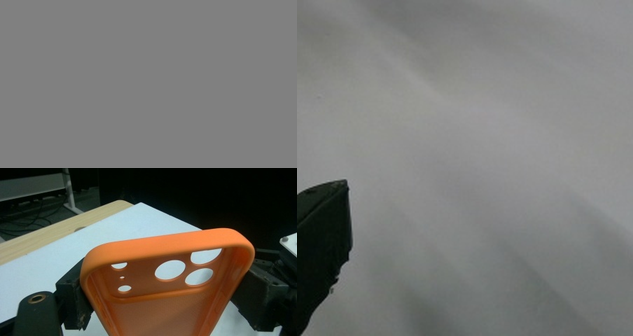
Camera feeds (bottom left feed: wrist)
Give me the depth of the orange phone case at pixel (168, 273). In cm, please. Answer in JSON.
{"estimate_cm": 33.0}
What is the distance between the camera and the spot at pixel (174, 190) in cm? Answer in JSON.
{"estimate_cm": 99.0}
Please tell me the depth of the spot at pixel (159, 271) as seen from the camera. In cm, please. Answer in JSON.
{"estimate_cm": 33.1}
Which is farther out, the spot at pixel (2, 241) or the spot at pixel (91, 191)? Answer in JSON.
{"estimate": "spot at pixel (91, 191)"}
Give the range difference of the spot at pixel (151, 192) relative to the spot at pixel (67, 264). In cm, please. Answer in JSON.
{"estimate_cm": 83.7}
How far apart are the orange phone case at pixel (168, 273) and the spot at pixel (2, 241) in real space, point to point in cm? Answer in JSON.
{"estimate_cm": 151.1}
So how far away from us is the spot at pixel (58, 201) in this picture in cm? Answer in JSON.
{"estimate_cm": 185.6}
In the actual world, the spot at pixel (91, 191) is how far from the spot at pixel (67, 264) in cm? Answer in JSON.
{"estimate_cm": 219.1}
